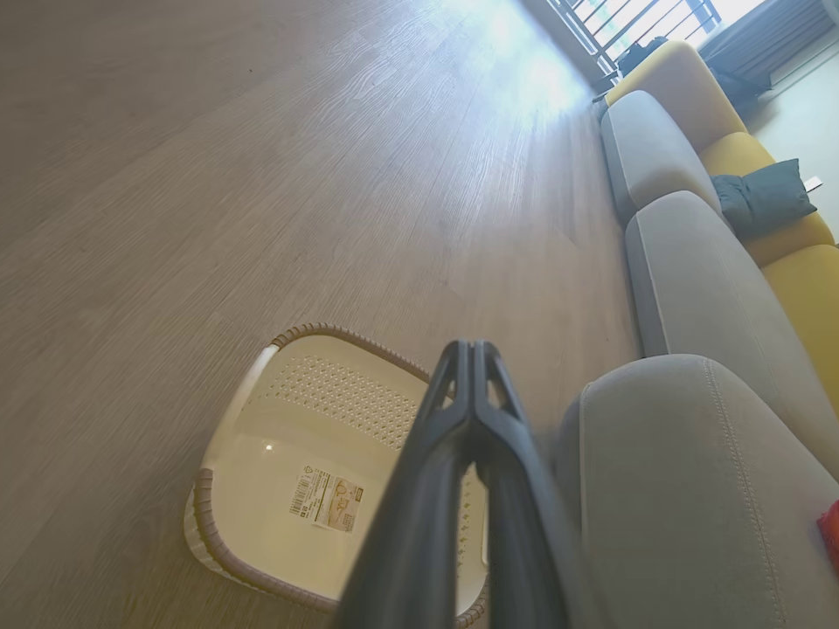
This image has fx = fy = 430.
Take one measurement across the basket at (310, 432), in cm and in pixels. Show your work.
Actual size ≈ 22.0 cm
Endpoints: (248, 585), (351, 333)
Apparent size = √((351 − 248)² + (585 − 333)²) = 272 px
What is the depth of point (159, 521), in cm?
38.1
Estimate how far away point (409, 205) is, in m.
0.884
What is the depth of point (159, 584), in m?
0.359
